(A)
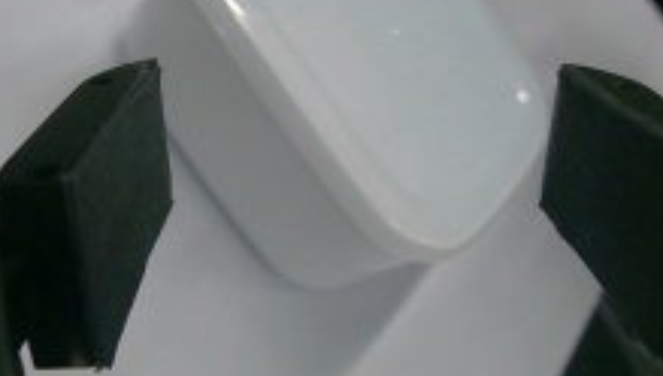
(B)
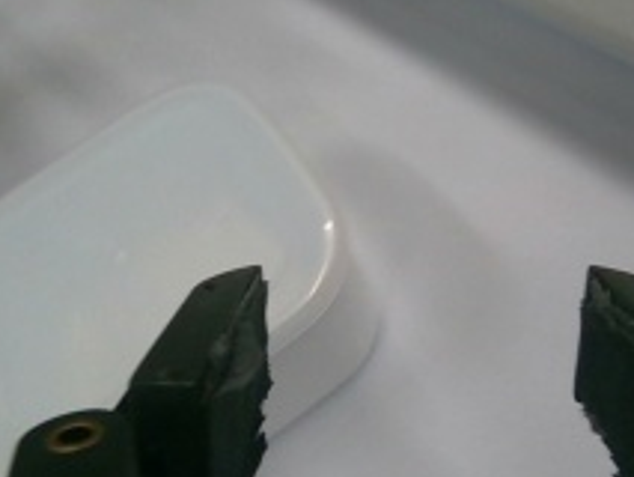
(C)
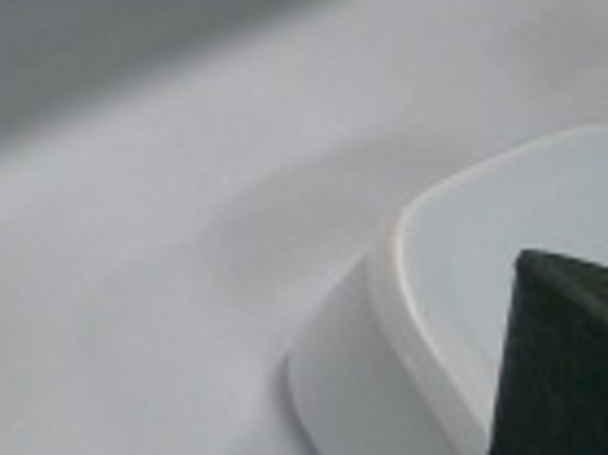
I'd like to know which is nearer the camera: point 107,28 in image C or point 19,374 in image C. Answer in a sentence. Point 19,374 in image C is nearer the lens.
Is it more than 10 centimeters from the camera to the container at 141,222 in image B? Yes.
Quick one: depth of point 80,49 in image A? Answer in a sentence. It's roughly 20.3 centimeters from the lens.
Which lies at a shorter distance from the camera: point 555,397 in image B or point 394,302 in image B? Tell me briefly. Should be point 555,397 in image B.
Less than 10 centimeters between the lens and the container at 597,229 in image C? No.
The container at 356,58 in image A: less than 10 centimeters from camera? No.
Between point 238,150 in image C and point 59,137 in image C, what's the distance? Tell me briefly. Just about 5.4 centimeters.
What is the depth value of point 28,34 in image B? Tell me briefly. Around 41.3 centimeters.
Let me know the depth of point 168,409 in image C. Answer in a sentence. The camera is 22.7 centimeters from point 168,409 in image C.
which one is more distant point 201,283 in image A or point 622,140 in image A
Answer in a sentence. That's point 201,283 in image A.
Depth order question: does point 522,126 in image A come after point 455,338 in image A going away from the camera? No.
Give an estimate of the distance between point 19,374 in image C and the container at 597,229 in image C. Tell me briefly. About 13.9 centimeters.
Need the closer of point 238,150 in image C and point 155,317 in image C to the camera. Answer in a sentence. It's point 155,317 in image C.
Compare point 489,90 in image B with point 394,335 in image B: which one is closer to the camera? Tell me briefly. Closer: point 394,335 in image B
